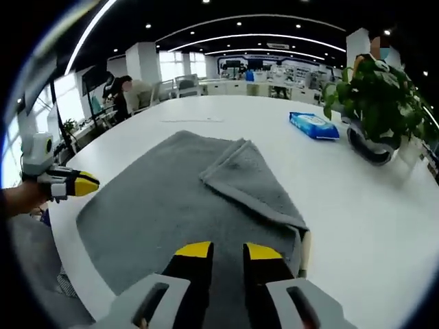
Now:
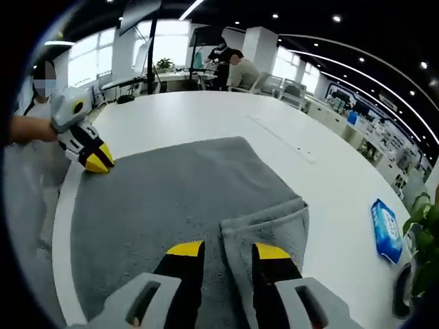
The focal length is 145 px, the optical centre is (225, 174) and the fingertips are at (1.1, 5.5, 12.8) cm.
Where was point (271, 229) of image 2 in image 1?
[233, 161]
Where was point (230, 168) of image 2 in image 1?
[187, 150]
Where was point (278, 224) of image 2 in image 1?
[235, 156]
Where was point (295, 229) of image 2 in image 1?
[250, 153]
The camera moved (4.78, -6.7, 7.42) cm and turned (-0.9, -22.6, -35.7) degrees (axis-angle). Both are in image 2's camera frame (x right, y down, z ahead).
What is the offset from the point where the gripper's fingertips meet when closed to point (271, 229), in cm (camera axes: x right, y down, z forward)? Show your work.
Match in image 1: (233, 161)
Lens distortion: too large to triangulate
Depth by eye ≈ 16.1 cm
Right of the camera ≈ 5.6 cm
Down from the camera ≈ 6.6 cm
From the fingertips = (right, down, depth) - fingertips = (5.6, 6.6, 16.1) - (1.1, 5.5, 12.8) = (4.5, 1.1, 3.3) cm
If I closed now, would that point be between the fingertips? no
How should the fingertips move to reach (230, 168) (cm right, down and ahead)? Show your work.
Match in image 1: (187, 150)
Lens distortion: too large to triangulate
Depth by eye ≈ 23.7 cm
Right of the camera = (x - centre x) · depth / focal length = (230 - 225) · 23.7 / 145 = 0.8 cm
Down from the camera = (y - centre y) · depth / focal length = (168 - 174) · 23.7 / 145 = -1.0 cm
From the fingertips = (right, down, depth) - fingertips = (0.8, -1.0, 23.7) - (1.1, 5.5, 12.8) = (-0.3, -6.5, 10.9) cm
If I closed now, would that point be between the fingertips? no
